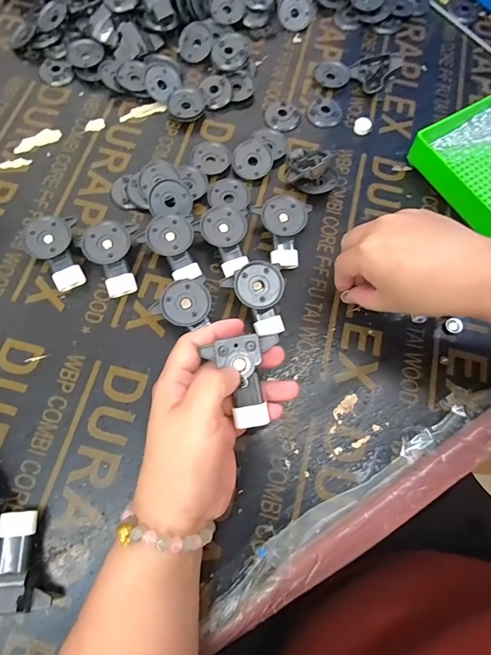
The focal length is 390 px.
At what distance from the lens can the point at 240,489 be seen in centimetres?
31.7

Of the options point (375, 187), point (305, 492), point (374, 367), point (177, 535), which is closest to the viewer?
point (177, 535)

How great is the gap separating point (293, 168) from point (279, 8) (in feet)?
0.85

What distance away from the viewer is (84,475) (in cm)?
31.5

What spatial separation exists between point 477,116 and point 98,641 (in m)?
0.57

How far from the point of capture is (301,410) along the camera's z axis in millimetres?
339

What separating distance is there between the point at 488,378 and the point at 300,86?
1.265 feet

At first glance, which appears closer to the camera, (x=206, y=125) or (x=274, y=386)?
(x=274, y=386)

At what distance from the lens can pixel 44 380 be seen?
340 mm

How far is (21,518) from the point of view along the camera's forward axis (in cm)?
29.0

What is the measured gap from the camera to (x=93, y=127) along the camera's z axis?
1.427 ft

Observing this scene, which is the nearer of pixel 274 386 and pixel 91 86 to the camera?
pixel 274 386

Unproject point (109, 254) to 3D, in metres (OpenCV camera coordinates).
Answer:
(-0.124, -0.066, 0.353)

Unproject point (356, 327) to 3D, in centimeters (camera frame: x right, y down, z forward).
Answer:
(10.4, 0.0, 36.6)

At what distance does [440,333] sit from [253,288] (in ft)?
0.60

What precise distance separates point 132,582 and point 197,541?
0.136 ft

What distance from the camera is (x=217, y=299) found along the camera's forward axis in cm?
37.1

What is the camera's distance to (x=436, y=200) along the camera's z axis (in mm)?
412

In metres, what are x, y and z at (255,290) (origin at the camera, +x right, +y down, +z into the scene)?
(0.009, -0.033, 0.348)

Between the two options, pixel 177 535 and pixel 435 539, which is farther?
pixel 435 539

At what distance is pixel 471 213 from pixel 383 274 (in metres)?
0.18

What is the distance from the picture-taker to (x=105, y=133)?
433 mm

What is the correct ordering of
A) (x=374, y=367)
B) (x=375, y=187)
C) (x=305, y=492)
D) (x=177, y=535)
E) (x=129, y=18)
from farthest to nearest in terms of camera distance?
1. (x=129, y=18)
2. (x=375, y=187)
3. (x=374, y=367)
4. (x=305, y=492)
5. (x=177, y=535)
